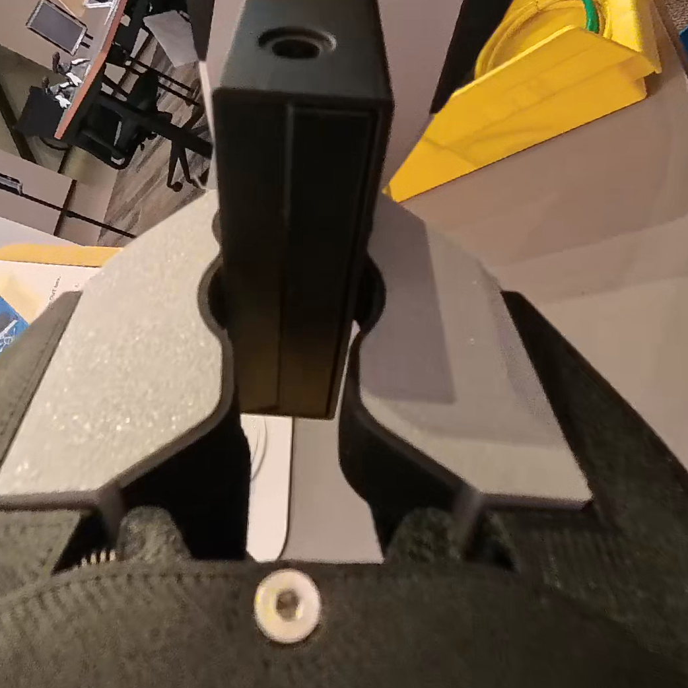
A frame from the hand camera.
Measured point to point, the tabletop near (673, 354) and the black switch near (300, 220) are 30.7 cm apart.
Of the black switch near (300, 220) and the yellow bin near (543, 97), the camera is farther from the yellow bin.
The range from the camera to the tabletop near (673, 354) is 32.1 cm.
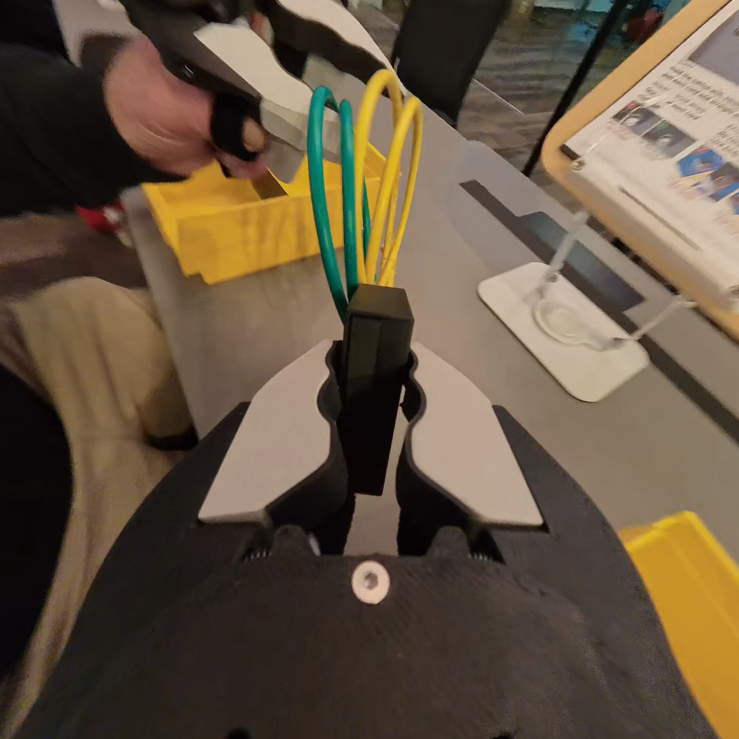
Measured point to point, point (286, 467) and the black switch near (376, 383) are 5.1 cm apart.
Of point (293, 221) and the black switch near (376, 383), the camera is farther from point (293, 221).
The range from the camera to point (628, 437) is 37.9 cm.
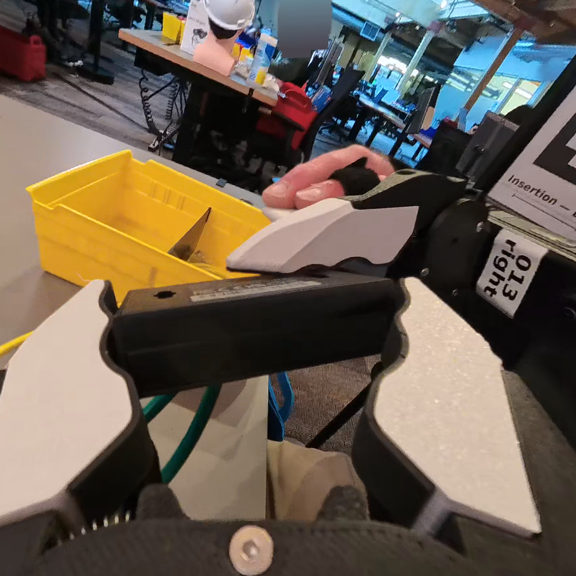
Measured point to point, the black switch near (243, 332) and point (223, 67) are 191.1 cm apart.
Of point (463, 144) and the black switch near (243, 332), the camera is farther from point (463, 144).
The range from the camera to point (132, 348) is 9.3 cm.
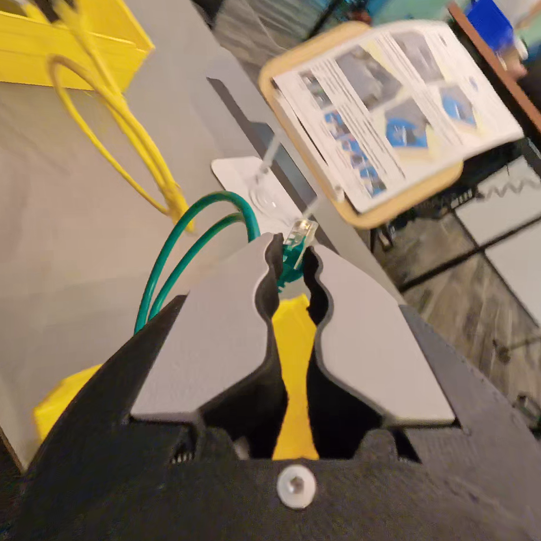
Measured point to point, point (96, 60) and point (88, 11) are 48.3 cm apart.
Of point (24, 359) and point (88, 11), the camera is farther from point (88, 11).
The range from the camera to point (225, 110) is 74.5 cm.
